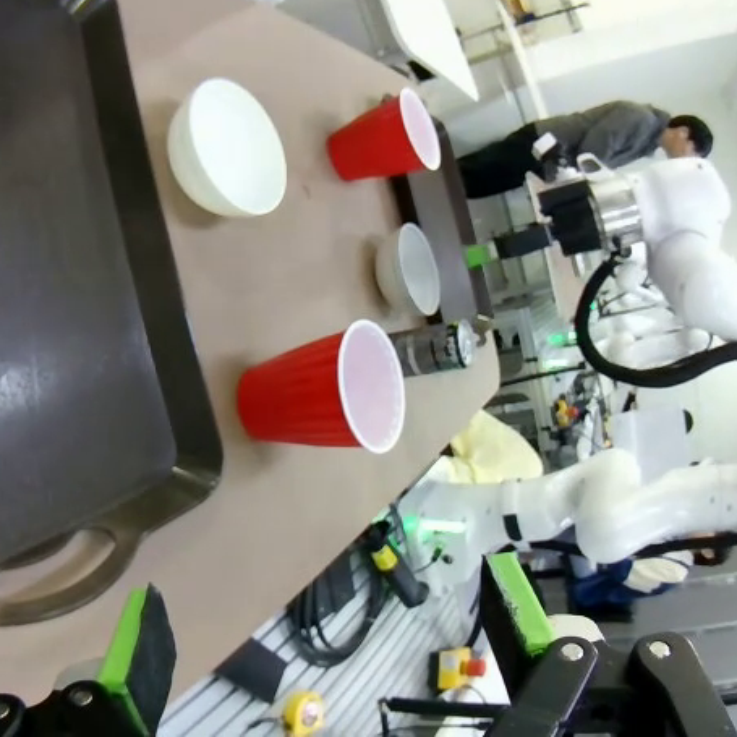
### Scanning the photo from its left edge to its right, does the centre come after or before the bowl seen at (x=222, y=141)?
After

### With the camera turning rightward, would whatever is at the centre of the current view leave the shot later or earlier than the bowl seen at (x=222, y=141)?
Later

